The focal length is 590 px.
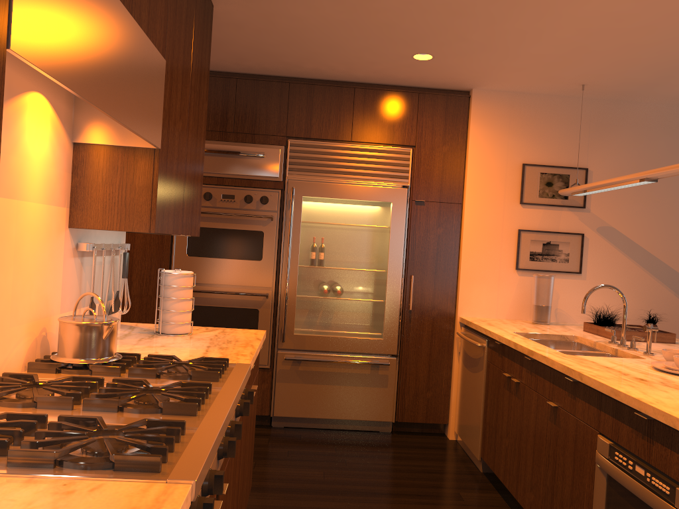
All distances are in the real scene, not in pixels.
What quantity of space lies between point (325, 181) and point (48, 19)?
124 inches

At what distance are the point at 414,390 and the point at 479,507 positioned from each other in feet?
4.04

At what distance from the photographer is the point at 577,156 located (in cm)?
437

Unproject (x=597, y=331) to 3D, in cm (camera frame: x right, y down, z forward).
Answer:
(163, 48, 371)

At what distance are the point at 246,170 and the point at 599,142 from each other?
261 centimetres

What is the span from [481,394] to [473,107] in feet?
6.74

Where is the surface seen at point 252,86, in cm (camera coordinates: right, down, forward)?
(-63, -122, 426)

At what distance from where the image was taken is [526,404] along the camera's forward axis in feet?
9.94

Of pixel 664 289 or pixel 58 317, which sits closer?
pixel 58 317

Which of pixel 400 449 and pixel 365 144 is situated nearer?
pixel 400 449

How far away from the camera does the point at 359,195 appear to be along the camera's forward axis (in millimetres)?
4292

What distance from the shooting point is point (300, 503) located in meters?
3.11

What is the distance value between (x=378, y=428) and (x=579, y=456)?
216 cm

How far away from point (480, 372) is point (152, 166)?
2547mm

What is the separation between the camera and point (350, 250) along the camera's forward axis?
4.32m

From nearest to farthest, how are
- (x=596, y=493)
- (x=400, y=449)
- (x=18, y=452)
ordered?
(x=18, y=452)
(x=596, y=493)
(x=400, y=449)

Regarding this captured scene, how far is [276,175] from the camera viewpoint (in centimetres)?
427

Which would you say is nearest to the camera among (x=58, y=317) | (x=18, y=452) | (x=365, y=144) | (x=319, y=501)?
(x=18, y=452)

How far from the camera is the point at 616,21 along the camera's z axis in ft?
9.72

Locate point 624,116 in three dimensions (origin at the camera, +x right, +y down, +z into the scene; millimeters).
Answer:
(2127, -1025, 4381)

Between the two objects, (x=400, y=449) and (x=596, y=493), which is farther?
(x=400, y=449)

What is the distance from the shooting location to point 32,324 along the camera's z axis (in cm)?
187

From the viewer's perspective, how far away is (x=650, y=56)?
135 inches
